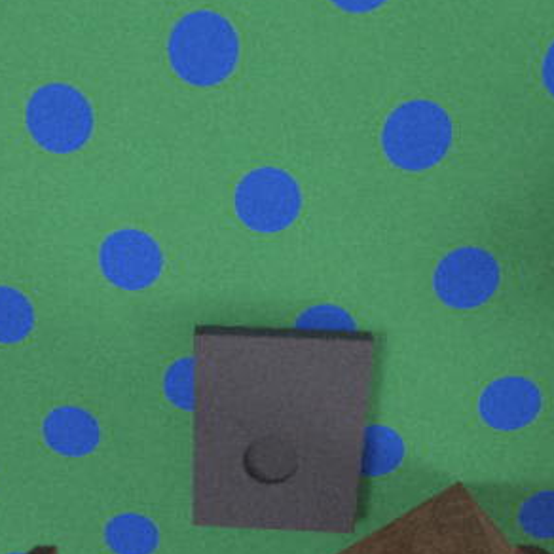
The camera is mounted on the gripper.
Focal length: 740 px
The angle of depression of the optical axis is 73 deg.
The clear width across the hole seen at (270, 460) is 2.1 centimeters.
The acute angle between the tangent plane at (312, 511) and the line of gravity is 90 deg.
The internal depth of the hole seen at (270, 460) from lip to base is 0.4 centimeters.
